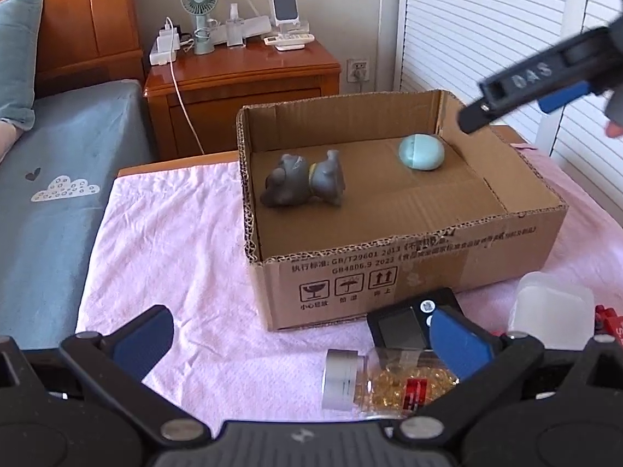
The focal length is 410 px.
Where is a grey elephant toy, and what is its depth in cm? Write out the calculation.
Position in the image: (295, 180)
Edges: (266, 179), (343, 177)
Span in pixels = sqrt((343 - 266)^2 + (179 - 177)^2) = 77 px
Physical span ≈ 6.9 cm
Distance = focal length * physical span / span in pixels = 410 * 6.9 / 77 = 36.7 cm
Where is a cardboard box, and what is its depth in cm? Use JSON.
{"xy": [465, 232], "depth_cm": 26.2}
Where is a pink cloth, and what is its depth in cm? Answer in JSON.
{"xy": [168, 244], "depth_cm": 37.2}
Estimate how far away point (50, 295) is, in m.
0.425
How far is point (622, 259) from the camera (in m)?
0.324
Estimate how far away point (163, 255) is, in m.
0.361
